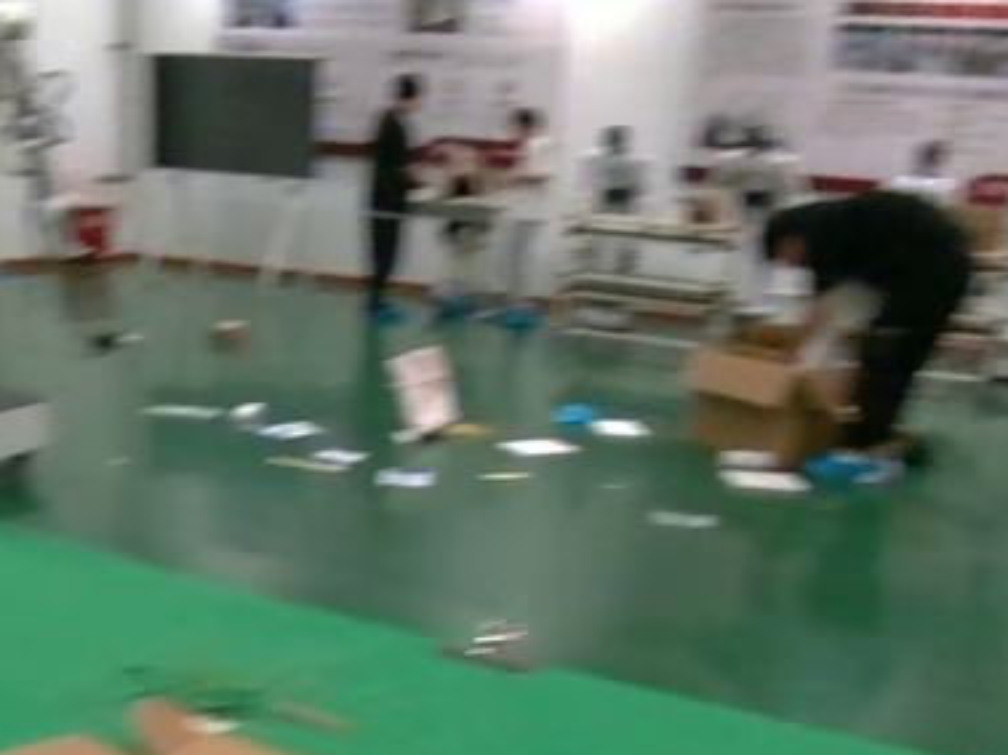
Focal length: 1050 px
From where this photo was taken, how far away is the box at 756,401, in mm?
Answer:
approx. 4137 millimeters
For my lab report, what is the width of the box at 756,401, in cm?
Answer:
approx. 39.4 centimeters
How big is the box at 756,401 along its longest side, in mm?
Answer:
approx. 627 millimeters
